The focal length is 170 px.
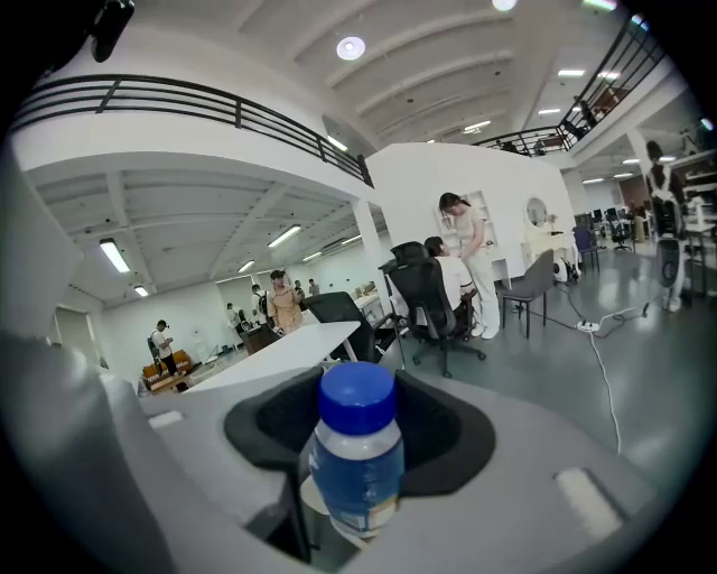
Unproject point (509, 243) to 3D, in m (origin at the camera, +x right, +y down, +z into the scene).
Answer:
(2.970, -0.819, 2.630)

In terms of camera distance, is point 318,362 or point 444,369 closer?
point 318,362

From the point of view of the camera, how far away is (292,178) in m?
1.81

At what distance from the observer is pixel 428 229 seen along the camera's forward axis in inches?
132.18

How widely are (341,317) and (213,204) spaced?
247.3 centimetres

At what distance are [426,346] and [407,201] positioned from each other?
3.05 m

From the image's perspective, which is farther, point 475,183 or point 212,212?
point 475,183

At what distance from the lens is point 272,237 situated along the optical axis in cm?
405.1

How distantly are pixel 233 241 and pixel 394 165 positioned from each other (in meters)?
3.93

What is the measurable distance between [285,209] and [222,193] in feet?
4.31

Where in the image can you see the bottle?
[356,461]

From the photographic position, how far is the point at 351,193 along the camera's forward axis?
2794mm

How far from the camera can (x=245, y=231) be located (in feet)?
8.98

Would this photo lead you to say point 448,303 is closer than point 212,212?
Yes

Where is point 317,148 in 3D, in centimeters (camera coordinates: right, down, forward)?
(-72.1, -244.6, 250.2)

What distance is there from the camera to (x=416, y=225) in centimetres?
347.6

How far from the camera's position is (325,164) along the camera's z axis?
235.6 centimetres

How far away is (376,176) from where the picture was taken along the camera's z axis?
3662 millimetres
